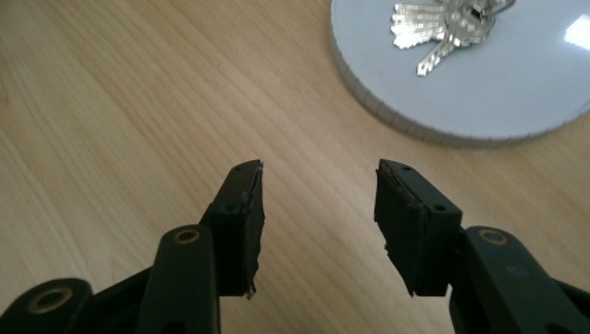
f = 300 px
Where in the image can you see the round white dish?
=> 486,105
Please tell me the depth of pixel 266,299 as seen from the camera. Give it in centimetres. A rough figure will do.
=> 16
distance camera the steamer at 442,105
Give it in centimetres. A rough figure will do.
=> Not in this picture
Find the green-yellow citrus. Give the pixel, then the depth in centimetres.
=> Not in this picture
